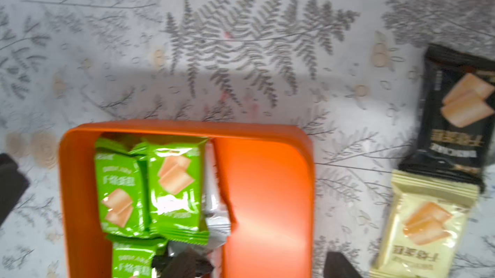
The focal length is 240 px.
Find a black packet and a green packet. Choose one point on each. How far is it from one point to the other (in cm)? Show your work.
Black packet: pixel (463, 80), depth: about 15.2 cm
Green packet: pixel (121, 174), depth: about 19.2 cm
Offset in the image plane: about 25.3 cm
Depth offset = 19.2 - 15.2 = 4.0 cm
Straight-line distance = sqrt(offset in the image plane^2 + depth offset^2) = sqrt(25.3^2 + 4.0^2) = 25.6 cm
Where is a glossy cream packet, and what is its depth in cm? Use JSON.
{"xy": [433, 203], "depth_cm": 15.9}
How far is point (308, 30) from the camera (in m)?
0.182
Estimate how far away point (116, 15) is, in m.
0.214
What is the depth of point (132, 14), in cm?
21.1
